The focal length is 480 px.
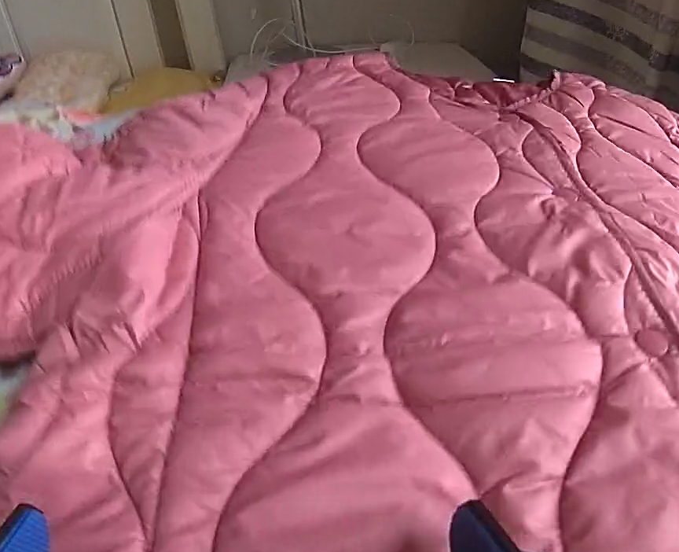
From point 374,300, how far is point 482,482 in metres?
0.081

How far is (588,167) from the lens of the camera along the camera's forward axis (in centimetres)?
27.5

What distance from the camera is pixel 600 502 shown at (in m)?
0.121

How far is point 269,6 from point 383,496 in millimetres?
1020

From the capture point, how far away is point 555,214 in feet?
0.769

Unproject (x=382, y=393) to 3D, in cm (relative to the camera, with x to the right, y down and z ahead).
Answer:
(1.4, 3.7, 15.3)

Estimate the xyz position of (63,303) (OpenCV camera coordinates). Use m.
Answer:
(-0.113, 0.008, 0.178)

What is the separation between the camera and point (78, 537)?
10.9 cm

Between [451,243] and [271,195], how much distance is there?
0.092 meters

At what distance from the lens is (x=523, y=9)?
94.4 centimetres

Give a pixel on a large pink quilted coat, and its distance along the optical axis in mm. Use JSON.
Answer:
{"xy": [370, 344], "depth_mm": 169}

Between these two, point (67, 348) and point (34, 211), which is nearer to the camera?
point (67, 348)

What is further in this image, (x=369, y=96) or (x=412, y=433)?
(x=369, y=96)

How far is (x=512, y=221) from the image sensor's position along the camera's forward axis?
22.8 cm

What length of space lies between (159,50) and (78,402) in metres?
0.976

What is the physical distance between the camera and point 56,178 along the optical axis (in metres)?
0.235

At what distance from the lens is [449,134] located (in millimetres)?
298

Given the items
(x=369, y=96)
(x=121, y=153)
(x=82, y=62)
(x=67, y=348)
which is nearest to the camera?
(x=67, y=348)
